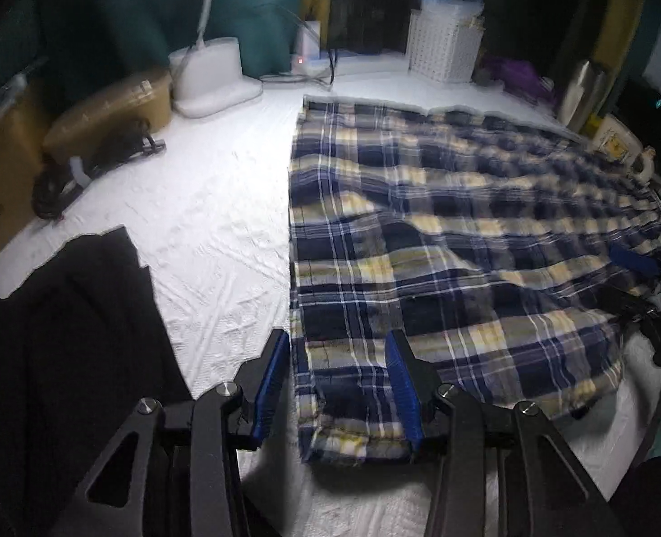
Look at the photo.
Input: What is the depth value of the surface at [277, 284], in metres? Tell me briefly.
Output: The surface at [277, 284] lies at roughly 0.144 metres from the camera.
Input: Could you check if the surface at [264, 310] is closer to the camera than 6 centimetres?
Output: No
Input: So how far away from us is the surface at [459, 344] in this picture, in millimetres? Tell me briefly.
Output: From where the picture was taken, the surface at [459, 344] is about 117 millimetres away.
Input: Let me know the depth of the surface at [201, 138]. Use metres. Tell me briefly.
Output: The surface at [201, 138] sits 0.229 metres from the camera.
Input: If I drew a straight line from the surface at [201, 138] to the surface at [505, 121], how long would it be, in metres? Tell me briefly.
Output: The distance of the surface at [201, 138] from the surface at [505, 121] is about 0.331 metres.
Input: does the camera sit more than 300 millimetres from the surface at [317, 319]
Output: No
